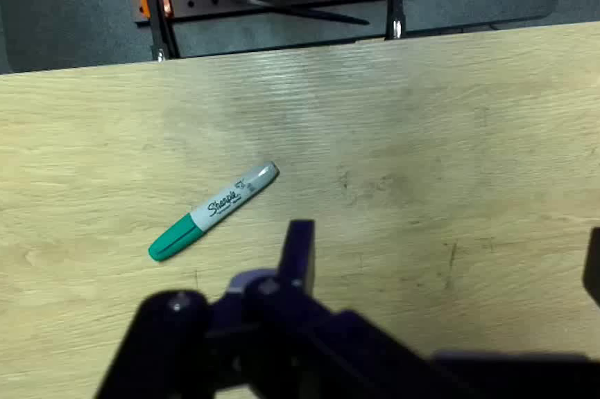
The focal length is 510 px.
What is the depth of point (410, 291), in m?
0.478
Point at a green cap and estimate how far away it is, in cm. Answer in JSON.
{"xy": [182, 233], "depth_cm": 45.9}
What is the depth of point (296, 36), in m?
0.574
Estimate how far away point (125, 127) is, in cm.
46.6
